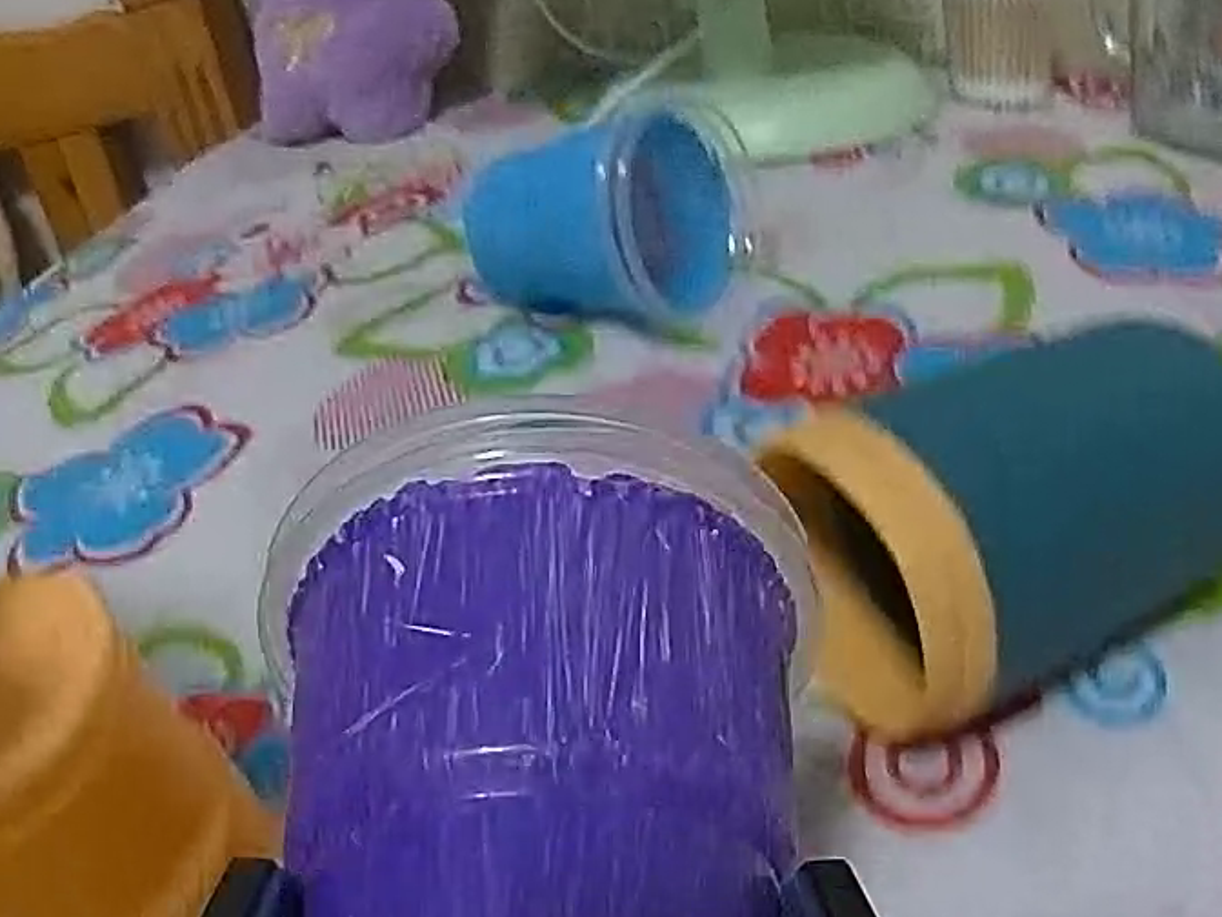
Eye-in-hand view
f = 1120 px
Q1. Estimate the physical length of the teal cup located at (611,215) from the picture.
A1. 0.094 m

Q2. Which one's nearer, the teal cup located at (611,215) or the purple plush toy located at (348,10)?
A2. the teal cup

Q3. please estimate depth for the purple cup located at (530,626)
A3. 0.109 m

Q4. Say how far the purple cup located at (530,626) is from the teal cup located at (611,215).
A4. 0.242 m

